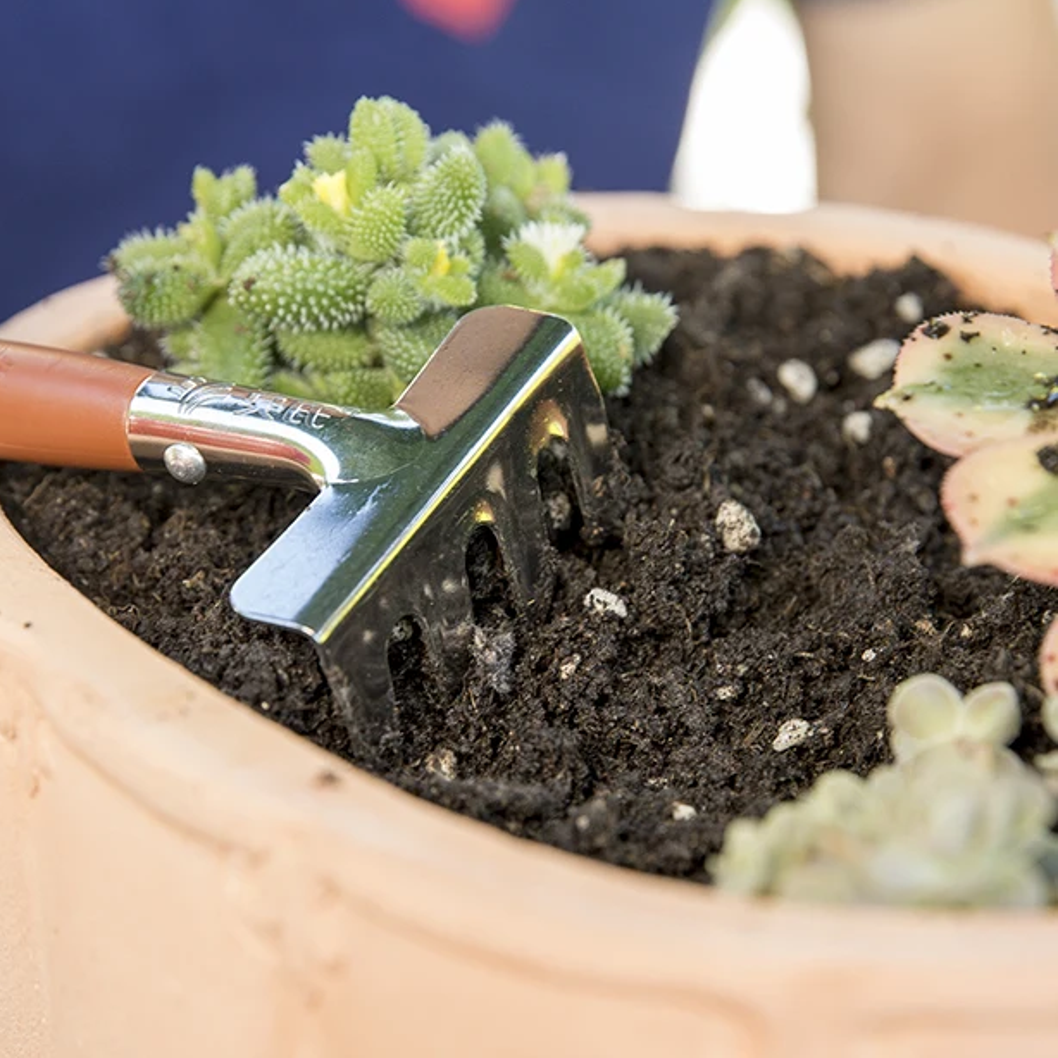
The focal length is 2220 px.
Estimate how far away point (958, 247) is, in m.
0.448
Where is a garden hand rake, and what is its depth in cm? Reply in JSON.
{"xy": [278, 438], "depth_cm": 35.1}
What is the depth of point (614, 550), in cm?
38.0
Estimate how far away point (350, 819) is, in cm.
28.1
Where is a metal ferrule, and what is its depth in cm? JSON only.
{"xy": [266, 431], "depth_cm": 35.2}
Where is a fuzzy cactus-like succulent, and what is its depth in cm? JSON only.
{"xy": [376, 264], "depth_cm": 39.3}
